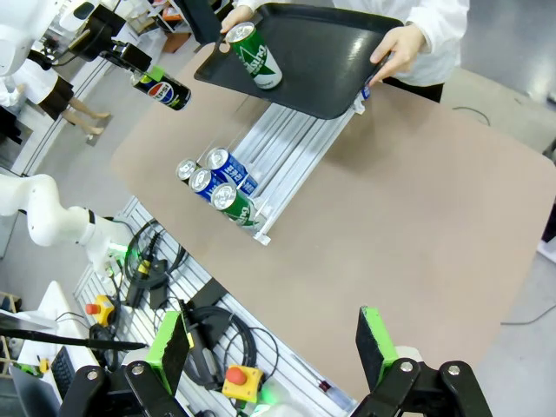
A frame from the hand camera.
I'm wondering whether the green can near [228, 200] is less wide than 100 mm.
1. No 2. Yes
2
